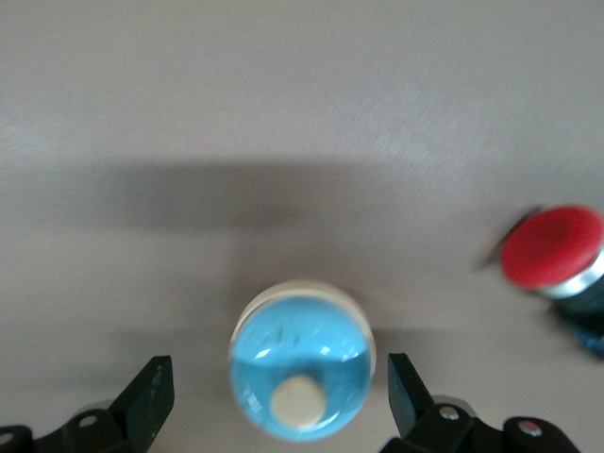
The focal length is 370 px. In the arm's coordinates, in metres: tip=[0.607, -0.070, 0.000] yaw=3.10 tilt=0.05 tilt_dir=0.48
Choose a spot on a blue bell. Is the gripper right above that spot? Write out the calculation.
Blue bell: at (300, 367)
Where the gripper would land: (280, 360)
Gap right in the image ≈ 0.010 m
Gap up in the image ≈ 0.013 m
Image right, in the arm's axes = (cos(yaw), sin(yaw)) = (cos(3.10), sin(3.10)) = (-0.999, 0.042)
Image up, in the arm's axes = (-sin(yaw), cos(yaw)) = (-0.042, -0.999)
Move = gap right * image right + gap up * image up = 0.010 * (-0.999, 0.042) + 0.013 * (-0.042, -0.999) = (-0.011, -0.013) m
New position = tip + move = (0.607, -0.070) + (-0.011, -0.013) = (0.596, -0.083) m
Length of the move = sqrt((-0.011)^2 + (-0.013)^2) = 0.017 m
Lined up (within 0.02 m)? 0.017 < 0.02, so yes
